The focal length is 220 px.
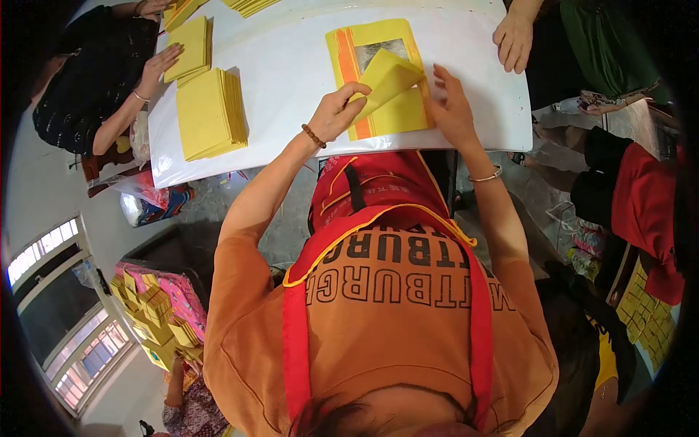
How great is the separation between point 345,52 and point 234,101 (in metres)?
0.233

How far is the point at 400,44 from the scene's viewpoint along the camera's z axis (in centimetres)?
30.3

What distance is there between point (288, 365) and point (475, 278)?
0.581ft

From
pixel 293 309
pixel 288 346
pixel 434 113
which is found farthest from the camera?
pixel 434 113

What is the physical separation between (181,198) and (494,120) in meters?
1.990

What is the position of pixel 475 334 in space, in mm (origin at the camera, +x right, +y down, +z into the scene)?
(101, 91, 143)

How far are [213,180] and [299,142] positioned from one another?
5.200 feet

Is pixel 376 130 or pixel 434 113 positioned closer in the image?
pixel 434 113

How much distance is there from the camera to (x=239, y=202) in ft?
1.005

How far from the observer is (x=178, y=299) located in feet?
2.661

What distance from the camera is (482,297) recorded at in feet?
0.545

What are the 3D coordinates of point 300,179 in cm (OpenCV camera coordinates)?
(-30.2, -26.1, 134.4)

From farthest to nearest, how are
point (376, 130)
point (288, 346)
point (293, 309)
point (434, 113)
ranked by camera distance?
point (376, 130)
point (434, 113)
point (293, 309)
point (288, 346)

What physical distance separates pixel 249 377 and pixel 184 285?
98.7cm

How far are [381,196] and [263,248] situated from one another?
1435mm

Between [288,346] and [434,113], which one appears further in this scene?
[434,113]

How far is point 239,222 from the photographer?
299 mm

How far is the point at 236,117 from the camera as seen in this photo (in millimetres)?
366

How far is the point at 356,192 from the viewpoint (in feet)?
1.498

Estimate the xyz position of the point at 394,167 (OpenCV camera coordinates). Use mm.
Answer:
(99, -120, 479)

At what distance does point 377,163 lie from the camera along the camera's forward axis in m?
0.498

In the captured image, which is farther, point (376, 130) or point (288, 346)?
point (376, 130)

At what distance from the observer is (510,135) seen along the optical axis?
33.1 cm
